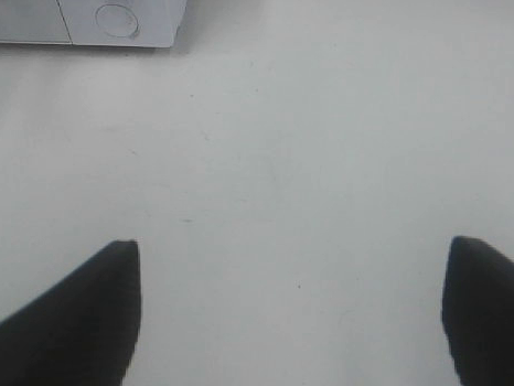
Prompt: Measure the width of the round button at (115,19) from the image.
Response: Approximately 3.6 centimeters.

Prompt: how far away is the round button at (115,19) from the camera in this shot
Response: The depth is 48.8 centimeters.

